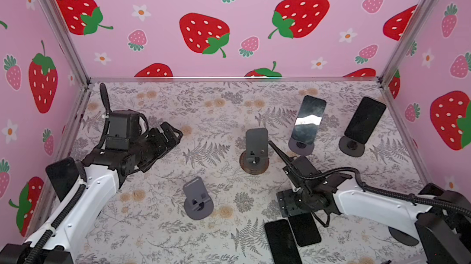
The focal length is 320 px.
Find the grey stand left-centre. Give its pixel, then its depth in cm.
(198, 205), 85.9 cm
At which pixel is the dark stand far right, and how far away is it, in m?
(352, 148), 1.038 m
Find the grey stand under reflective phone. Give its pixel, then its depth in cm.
(300, 147), 103.9 cm
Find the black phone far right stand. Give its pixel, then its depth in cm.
(368, 113), 93.4 cm
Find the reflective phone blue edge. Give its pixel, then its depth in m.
(307, 128), 0.973 m
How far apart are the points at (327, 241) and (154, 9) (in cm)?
87.8
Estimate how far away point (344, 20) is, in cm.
108.1
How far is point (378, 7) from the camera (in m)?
1.044
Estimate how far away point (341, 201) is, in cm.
61.8
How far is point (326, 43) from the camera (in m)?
1.155
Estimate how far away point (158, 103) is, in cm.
116.6
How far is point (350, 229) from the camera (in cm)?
86.9
